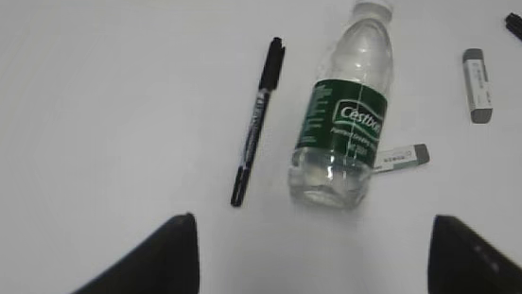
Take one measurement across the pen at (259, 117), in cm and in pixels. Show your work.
Real size ≈ 14.0 cm
Edges: (237, 206), (279, 38)
Apparent size = √((279 - 237)² + (206 - 38)²) = 173 px
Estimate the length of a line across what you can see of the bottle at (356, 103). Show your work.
Real size ≈ 5.4 cm
Edges: (312, 93), (385, 110)
Apparent size = √((385 - 312)² + (110 - 93)²) = 75 px
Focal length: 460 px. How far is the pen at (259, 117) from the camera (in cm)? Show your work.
Distance from the camera = focal length · real size / apparent size = 460 · 14.0 / 173 = 37.2 cm
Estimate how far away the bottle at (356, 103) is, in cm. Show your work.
Distance from the camera = focal length · real size / apparent size = 460 · 5.4 / 75 = 33.1 cm
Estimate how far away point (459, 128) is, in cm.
39.1
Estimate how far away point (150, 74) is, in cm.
37.0
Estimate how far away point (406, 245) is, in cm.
35.5
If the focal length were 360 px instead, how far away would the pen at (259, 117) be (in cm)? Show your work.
Distance from the camera = focal length · real size / apparent size = 360 · 14.0 / 173 = 29.1 cm
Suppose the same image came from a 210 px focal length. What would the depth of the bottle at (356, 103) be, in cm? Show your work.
Distance from the camera = focal length · real size / apparent size = 210 · 5.4 / 75 = 15.1 cm
